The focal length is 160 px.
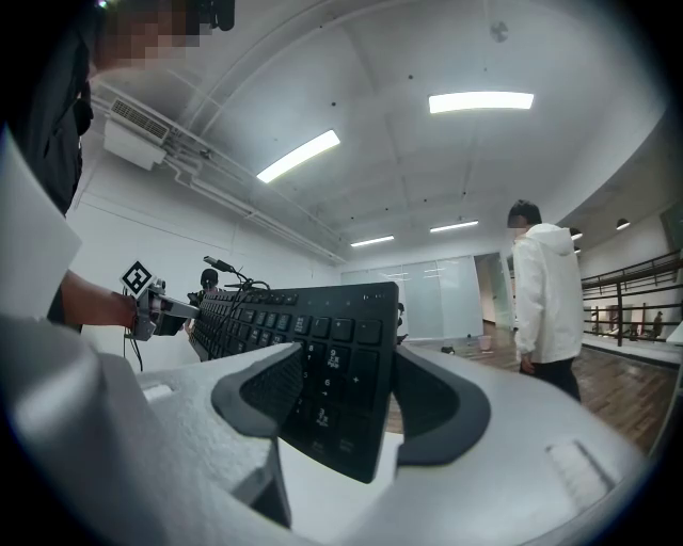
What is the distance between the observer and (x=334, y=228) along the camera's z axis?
4.630 m

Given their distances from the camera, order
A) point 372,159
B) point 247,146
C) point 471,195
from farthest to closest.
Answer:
point 471,195
point 372,159
point 247,146

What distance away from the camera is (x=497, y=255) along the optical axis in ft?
11.722

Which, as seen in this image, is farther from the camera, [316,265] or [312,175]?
[316,265]

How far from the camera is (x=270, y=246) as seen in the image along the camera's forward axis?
10.315 feet

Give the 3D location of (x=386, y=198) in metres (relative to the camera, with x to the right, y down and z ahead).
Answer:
(0.877, -1.756, 3.545)

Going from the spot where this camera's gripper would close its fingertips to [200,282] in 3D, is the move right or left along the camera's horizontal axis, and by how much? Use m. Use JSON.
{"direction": "left", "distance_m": 2.152}

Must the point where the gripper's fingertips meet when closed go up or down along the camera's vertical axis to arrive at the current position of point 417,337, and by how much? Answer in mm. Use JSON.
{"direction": "down", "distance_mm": 1668}

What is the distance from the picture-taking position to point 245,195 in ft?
8.154

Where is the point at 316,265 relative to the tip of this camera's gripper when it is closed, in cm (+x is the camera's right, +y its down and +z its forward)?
(-90.5, -30.1, 434.1)

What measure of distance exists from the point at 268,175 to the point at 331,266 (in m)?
3.585

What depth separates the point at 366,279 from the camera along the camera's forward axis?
496.4cm

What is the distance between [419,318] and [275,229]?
13.419 ft

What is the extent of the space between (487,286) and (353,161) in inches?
205.58

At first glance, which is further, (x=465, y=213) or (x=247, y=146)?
(x=465, y=213)

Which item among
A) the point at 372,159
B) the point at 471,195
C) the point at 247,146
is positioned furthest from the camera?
the point at 471,195

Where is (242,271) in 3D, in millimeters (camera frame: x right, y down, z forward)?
(-1846, -43, 2522)

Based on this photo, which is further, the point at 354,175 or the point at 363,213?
the point at 363,213

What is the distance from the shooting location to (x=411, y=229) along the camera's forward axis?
466.0cm

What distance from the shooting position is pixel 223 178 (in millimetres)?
2035

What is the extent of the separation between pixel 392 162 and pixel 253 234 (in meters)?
2.887

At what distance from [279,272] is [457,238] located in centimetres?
470.8

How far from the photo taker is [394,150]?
227.9 cm

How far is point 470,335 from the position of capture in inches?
136.80

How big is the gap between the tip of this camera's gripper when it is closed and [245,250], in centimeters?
316.3

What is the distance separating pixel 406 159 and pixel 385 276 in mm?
3122

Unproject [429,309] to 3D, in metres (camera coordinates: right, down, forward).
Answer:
(2.157, 0.967, 4.060)
